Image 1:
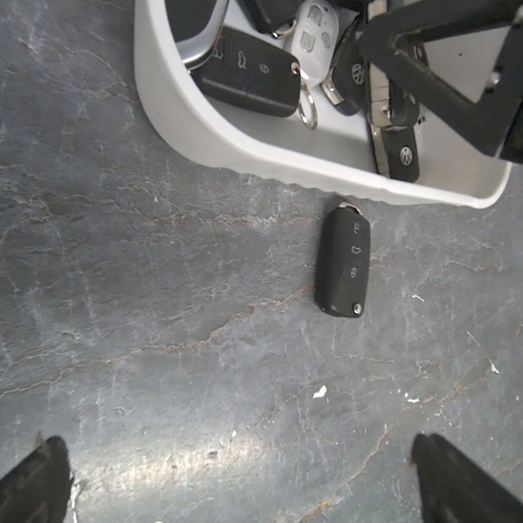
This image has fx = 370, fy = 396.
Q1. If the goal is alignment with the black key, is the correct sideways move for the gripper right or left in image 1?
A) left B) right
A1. B)

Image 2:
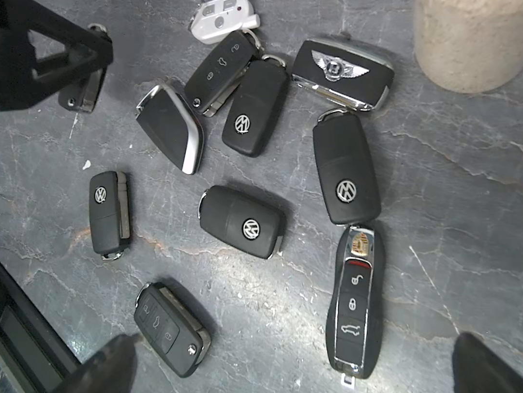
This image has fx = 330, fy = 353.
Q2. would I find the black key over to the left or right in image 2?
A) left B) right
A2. B)

